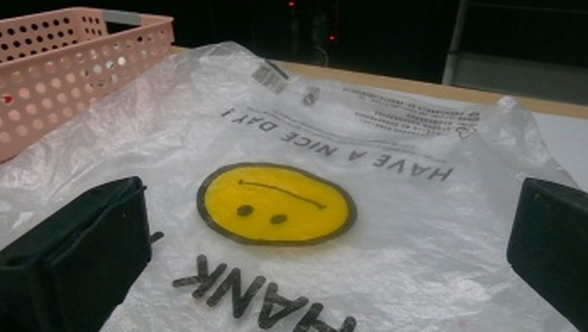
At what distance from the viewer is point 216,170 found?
11.92 inches

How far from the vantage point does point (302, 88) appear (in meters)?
0.38

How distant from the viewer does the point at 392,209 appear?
25.0 cm

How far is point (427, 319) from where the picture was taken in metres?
0.18

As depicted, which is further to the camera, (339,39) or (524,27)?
(339,39)

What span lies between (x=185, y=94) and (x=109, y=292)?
355mm

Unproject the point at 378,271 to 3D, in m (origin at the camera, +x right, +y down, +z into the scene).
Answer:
(0.048, 0.061, 0.207)

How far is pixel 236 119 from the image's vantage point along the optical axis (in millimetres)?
374

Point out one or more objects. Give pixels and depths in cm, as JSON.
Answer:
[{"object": "basket", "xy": [31, 77], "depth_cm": 33.2}]

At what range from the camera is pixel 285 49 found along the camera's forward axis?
5.794 ft

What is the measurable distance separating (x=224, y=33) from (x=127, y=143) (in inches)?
52.62

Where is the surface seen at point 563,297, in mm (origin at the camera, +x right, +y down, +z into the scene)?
(54, 27, 72)

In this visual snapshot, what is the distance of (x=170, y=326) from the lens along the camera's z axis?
0.19 m

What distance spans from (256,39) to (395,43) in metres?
0.66

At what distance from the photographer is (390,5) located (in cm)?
172.2

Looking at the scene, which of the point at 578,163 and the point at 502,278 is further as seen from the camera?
the point at 578,163

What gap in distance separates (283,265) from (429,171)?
137 mm

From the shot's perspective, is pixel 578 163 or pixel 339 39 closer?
pixel 578 163
